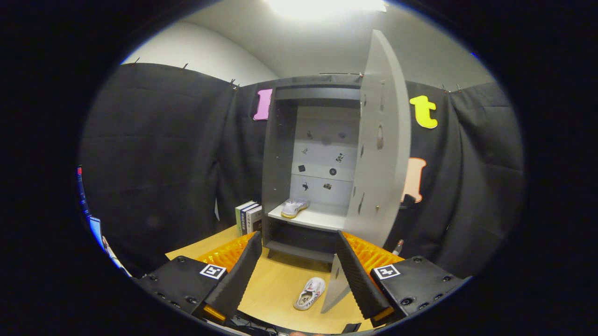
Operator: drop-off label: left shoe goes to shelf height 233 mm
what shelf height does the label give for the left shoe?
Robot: the label gives a shelf height of 233 mm.
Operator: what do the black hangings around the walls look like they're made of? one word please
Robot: fabric
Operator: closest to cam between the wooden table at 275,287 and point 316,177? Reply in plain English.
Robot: The wooden table at 275,287 is nearer.
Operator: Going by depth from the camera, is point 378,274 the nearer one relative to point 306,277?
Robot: yes
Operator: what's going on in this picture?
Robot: a two-fingered gripper is facing a small open cabinet with one shoe inside and another in front of it, with black curtains all around.
